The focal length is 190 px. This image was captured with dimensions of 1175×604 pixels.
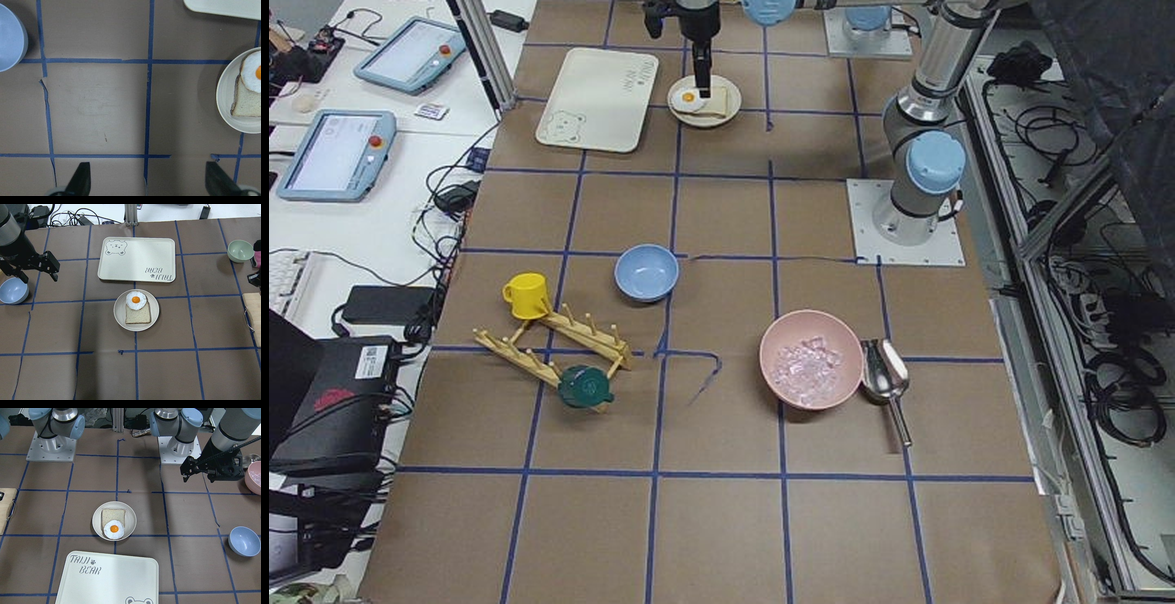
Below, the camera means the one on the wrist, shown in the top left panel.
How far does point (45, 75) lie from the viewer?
17.04 inches

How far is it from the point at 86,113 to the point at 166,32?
0.26 metres

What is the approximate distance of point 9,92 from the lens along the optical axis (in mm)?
440

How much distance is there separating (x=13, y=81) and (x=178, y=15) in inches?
15.74

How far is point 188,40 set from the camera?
421 mm

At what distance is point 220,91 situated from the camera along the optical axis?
436 mm

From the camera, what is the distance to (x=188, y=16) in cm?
40.9

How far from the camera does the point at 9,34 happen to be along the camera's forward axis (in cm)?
40.4

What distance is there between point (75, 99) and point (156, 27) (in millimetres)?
246

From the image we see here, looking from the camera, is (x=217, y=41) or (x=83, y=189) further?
(x=217, y=41)

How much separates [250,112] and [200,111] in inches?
4.46

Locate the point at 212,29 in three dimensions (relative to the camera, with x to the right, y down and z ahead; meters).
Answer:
(0.179, -0.153, 0.416)

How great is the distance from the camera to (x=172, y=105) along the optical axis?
0.45 m

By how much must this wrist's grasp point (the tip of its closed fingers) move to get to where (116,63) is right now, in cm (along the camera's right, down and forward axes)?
(-4.7, -13.8, 26.9)

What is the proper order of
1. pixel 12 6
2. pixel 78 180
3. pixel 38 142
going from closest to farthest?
1. pixel 78 180
2. pixel 12 6
3. pixel 38 142

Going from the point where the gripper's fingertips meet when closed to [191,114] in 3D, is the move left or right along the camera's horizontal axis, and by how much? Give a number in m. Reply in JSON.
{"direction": "right", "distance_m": 0.133}

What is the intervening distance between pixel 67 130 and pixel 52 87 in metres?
0.11

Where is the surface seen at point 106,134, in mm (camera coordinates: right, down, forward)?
(-63, 87, 468)

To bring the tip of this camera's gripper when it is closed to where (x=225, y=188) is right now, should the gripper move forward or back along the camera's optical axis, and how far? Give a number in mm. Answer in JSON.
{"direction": "back", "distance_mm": 46}

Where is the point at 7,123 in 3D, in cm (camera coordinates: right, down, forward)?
(-30.1, 5.9, 45.7)

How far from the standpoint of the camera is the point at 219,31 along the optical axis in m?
0.42

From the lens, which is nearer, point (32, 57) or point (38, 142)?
point (32, 57)

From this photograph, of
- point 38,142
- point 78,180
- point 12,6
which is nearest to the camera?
point 78,180

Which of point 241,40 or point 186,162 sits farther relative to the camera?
point 186,162

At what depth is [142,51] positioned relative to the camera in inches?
16.70

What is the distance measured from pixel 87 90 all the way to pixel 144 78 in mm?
136

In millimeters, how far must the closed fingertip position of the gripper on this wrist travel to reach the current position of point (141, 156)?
336
